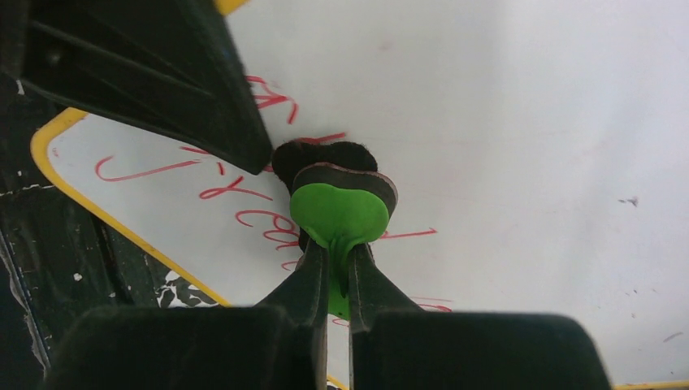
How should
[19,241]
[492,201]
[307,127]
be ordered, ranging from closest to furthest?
[307,127]
[492,201]
[19,241]

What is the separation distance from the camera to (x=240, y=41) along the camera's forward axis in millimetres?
114

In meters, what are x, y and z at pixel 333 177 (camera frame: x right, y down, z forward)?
(-0.004, -0.007, 0.119)

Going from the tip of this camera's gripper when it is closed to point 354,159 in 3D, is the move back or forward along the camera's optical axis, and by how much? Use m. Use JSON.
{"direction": "back", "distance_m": 0.025}

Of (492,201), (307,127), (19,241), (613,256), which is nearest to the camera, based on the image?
(307,127)

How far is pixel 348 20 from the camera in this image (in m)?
0.109

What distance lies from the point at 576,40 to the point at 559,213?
0.078 meters

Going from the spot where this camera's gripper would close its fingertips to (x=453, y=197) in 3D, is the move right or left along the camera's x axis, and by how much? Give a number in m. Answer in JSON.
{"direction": "right", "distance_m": 0.056}

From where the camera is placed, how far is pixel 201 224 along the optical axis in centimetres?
17.7

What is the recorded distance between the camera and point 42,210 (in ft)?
0.895

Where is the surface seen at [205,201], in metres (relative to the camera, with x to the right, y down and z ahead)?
(-0.066, 0.001, 0.166)

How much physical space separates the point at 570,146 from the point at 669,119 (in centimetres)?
3.4

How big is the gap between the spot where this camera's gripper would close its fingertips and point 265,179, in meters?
0.038

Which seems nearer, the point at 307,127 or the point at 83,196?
the point at 307,127

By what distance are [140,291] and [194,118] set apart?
0.776ft

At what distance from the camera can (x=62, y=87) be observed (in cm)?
10.8

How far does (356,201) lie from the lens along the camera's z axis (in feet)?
0.383

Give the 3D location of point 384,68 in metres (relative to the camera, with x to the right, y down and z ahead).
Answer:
(0.013, -0.043, 0.117)

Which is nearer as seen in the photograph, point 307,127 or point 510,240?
point 307,127

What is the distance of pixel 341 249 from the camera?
12.2cm

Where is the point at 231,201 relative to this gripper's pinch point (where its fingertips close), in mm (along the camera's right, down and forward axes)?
(-46, -16, 16)

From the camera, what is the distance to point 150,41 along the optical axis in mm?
105

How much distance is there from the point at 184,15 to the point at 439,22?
0.247 feet

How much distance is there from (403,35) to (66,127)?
0.140 metres

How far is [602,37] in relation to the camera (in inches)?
4.43

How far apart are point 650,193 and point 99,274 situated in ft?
1.211

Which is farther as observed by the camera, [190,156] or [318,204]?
[190,156]
